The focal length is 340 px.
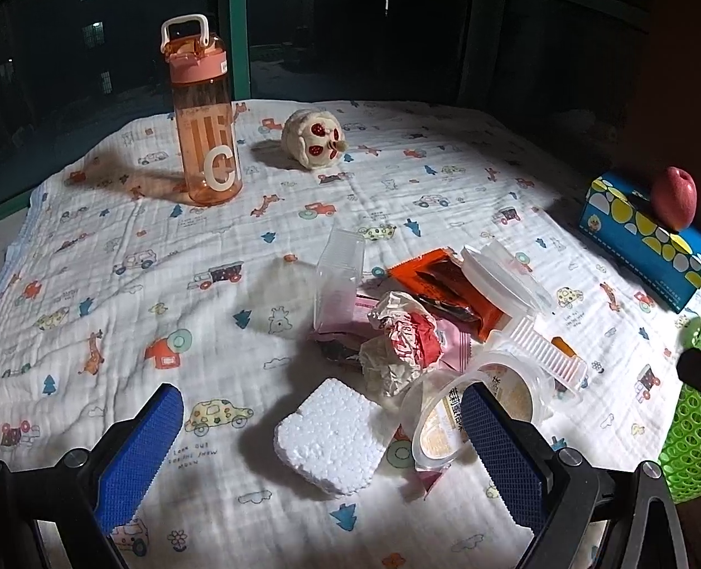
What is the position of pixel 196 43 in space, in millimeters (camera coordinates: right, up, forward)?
(-147, 244, 255)

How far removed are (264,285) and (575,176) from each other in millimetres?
676

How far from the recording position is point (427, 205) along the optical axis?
0.433m

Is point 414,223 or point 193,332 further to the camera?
point 414,223

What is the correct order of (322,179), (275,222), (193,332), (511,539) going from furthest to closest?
(322,179) → (275,222) → (193,332) → (511,539)

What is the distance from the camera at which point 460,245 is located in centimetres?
37.9

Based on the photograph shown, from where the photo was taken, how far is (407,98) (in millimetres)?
739

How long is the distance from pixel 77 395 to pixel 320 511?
21.4 cm

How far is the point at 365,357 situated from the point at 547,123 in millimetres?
795

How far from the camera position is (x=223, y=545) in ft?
0.503

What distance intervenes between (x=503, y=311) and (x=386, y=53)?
0.642 m

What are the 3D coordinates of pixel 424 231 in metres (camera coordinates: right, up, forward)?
(0.087, 0.061, 0.392)

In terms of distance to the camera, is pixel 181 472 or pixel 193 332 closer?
pixel 181 472

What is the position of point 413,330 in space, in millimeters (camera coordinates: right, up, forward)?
(39, -28, 208)

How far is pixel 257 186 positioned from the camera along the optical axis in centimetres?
43.9

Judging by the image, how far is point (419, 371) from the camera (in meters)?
0.207

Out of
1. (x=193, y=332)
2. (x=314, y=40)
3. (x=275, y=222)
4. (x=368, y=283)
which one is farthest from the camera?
(x=314, y=40)

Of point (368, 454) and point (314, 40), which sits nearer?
point (368, 454)

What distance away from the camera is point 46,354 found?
0.729ft

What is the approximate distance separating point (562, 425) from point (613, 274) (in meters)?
0.269

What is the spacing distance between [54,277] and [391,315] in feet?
1.242

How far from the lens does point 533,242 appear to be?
401mm

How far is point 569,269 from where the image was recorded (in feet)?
1.208
